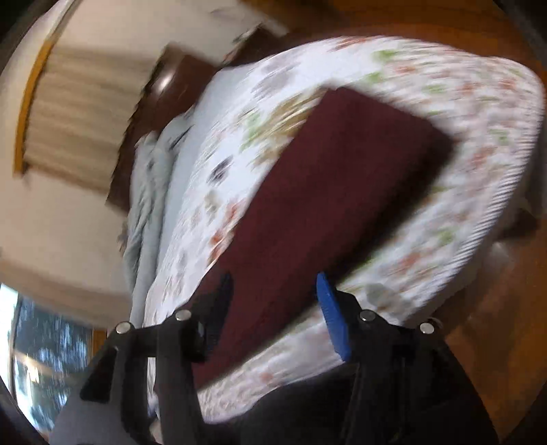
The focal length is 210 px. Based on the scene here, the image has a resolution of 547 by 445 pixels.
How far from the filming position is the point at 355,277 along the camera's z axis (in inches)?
6.35

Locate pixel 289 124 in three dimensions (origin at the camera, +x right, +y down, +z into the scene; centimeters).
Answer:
(1.8, -12.9, 24.7)

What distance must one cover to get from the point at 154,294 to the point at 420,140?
1209 mm

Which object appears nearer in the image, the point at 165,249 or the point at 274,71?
the point at 274,71

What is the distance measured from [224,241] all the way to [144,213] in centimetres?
116.6

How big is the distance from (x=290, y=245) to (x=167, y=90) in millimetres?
1972

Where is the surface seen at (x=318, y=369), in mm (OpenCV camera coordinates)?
(41, 137, 163)

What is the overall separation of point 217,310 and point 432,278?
0.452 feet

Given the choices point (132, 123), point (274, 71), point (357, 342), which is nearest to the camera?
point (357, 342)

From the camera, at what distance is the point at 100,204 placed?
177.9 cm

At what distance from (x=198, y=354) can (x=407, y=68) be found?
0.260 metres

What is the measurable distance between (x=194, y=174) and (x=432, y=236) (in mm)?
704

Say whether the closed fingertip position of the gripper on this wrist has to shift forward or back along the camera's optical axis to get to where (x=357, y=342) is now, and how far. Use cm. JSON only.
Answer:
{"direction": "back", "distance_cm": 6.6}

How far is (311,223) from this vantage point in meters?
0.177

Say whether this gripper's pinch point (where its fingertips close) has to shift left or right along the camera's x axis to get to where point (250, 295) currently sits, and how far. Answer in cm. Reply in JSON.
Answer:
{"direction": "left", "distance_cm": 2.8}

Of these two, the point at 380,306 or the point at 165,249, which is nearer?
the point at 380,306

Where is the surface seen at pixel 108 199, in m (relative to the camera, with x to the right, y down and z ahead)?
(-1.839, -0.283, 1.776)

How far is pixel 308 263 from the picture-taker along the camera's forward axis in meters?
0.172

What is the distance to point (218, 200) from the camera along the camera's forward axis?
1.315 feet

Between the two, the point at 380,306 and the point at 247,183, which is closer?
the point at 380,306

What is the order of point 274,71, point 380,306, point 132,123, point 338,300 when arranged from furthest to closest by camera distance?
point 132,123
point 274,71
point 380,306
point 338,300

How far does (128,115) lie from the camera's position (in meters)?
1.381

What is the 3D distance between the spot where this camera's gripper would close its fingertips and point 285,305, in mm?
69

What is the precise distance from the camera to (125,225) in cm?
198.1

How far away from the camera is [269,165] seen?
253 millimetres

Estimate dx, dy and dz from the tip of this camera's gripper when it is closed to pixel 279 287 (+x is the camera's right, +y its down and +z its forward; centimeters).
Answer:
(0.3, 2.1, 6.2)

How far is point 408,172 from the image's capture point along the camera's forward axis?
0.397 feet
